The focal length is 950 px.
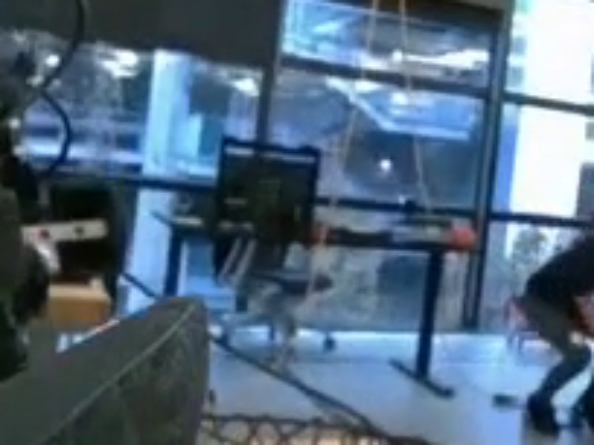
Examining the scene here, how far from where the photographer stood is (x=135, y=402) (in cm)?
9.2

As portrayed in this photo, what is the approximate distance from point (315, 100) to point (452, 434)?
6.269ft

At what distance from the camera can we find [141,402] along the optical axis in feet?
0.30

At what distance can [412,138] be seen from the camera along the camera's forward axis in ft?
16.53

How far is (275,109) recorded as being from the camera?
4.87 meters

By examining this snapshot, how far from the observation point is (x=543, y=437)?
3.91 meters

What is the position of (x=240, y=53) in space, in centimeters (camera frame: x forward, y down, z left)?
(481.9, -84.3, 26.5)

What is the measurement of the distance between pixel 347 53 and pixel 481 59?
0.75 metres

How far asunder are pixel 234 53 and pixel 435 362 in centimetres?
185.8

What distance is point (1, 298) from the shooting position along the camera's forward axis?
0.59m

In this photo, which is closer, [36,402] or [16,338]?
[36,402]

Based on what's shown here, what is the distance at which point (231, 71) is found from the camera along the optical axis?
189.73 inches

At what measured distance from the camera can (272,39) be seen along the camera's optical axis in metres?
4.84

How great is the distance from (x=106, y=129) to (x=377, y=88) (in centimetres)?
135.7

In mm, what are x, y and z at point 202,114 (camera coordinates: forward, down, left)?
(4824, -535, 446)

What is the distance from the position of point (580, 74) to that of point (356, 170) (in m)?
1.42

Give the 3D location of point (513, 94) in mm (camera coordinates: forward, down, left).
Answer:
(5135, -710, -1201)

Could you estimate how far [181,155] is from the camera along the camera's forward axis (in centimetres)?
481.2

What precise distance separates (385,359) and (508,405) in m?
0.77
